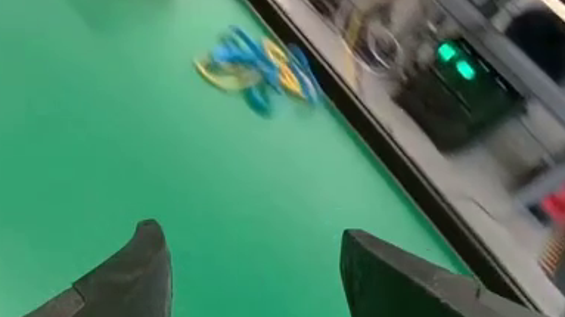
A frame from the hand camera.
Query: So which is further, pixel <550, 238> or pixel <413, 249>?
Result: Pixel <550, 238>
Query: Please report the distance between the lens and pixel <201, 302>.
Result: 10.6 inches
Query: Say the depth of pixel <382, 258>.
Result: 3.7 inches
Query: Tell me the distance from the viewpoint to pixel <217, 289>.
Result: 11.0 inches
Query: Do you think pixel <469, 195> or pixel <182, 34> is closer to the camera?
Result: Pixel <182, 34>
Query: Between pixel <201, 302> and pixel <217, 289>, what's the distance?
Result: 0.6 inches
